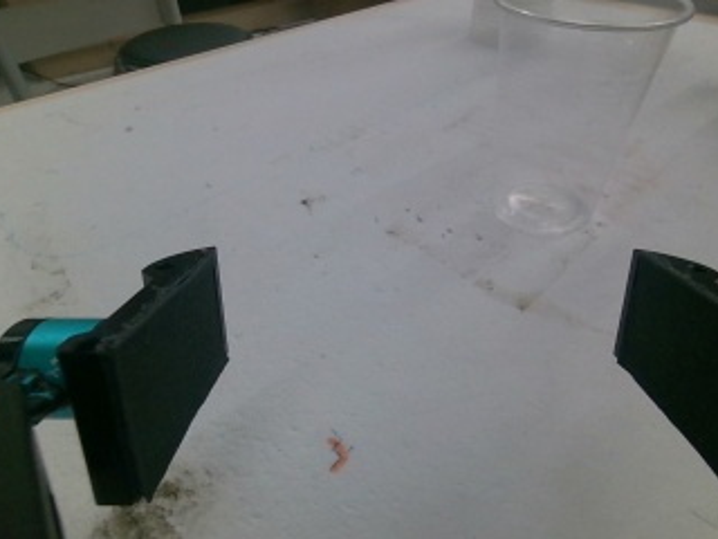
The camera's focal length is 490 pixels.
(1) Estimate the camera's range to the small red scrap near 339,452. Tell me briefly.
Solution: Looks like 0.148 m.
(2) Estimate the camera's range to pixel 676,396. Tell me briefly.
Solution: Looks like 0.084 m.
(3) Estimate the camera's range to pixel 615,66. Tell me briefly.
Solution: Looks like 0.172 m.
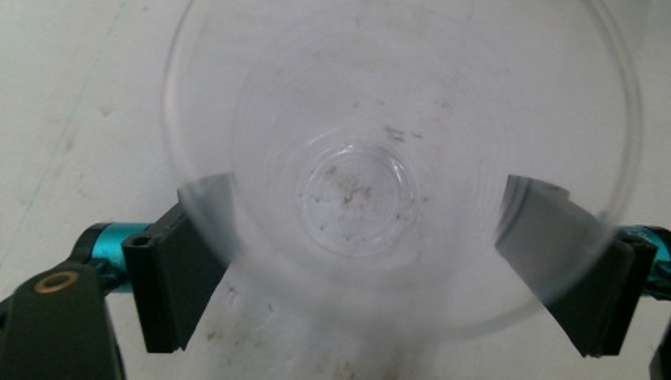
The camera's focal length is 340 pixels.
(4) Estimate the camera's range to pixel 648,187. Tell me briefly.
Solution: Looks like 0.146 m.
(5) Estimate the camera's range to pixel 271,352. Tell me briefly.
Solution: Looks like 0.130 m.
(6) Estimate the camera's range to pixel 274,219. Tell me briefly.
Solution: Looks like 0.140 m.
